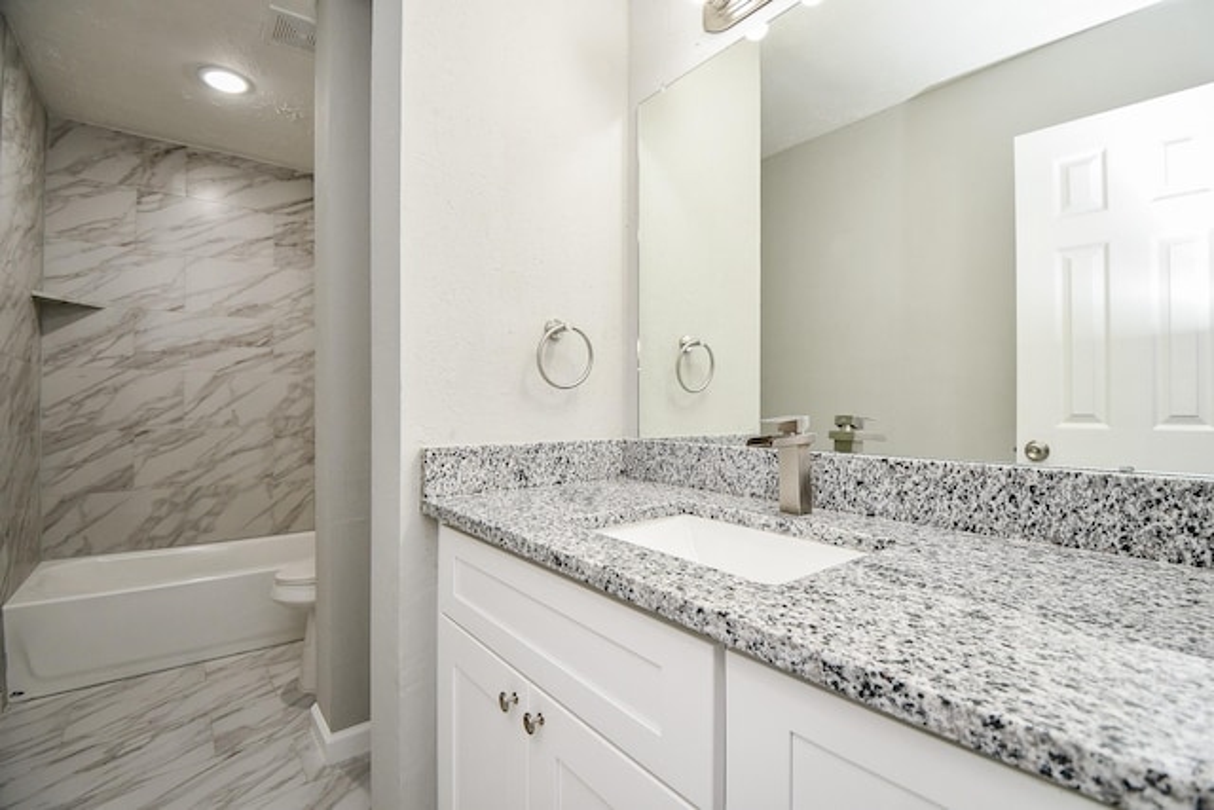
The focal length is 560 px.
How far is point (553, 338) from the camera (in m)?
1.440
